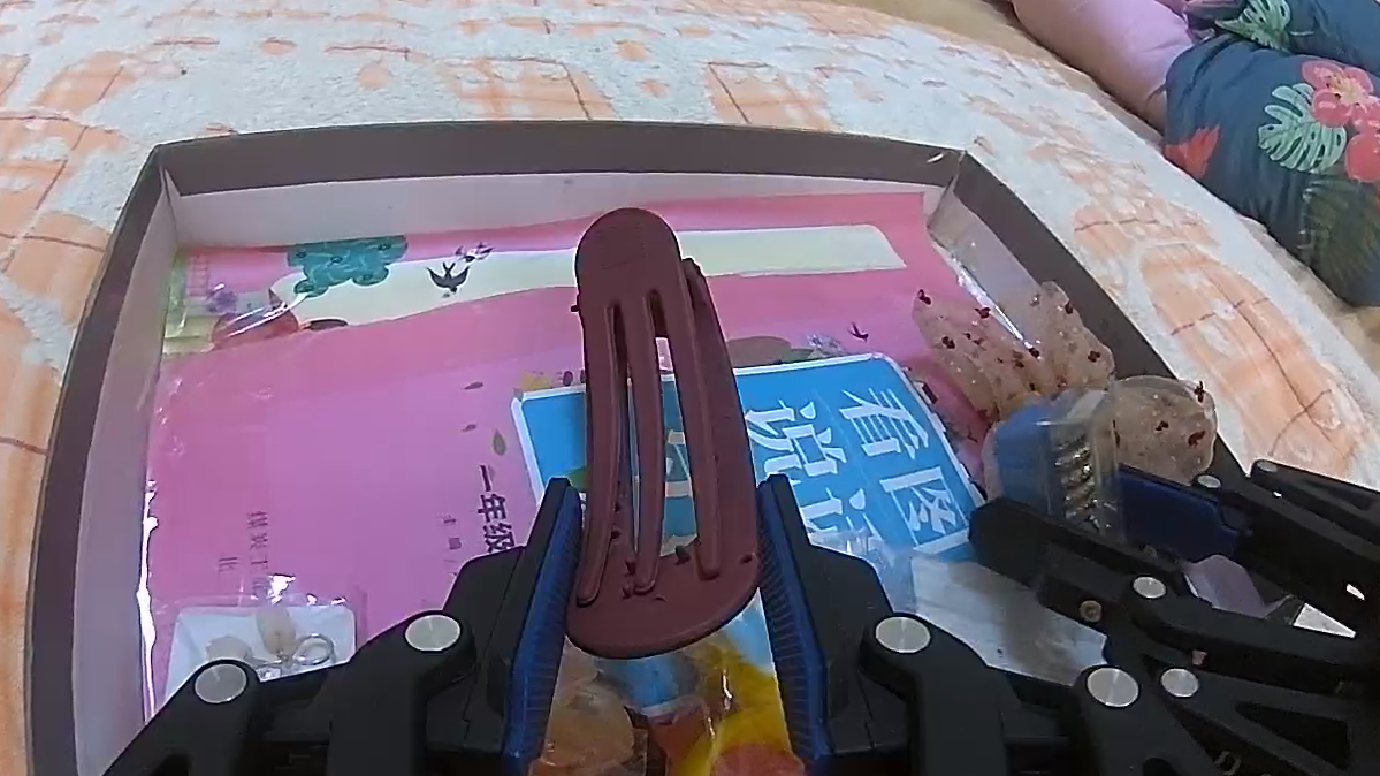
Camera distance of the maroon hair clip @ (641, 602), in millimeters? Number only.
107
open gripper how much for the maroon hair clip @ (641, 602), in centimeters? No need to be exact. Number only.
3
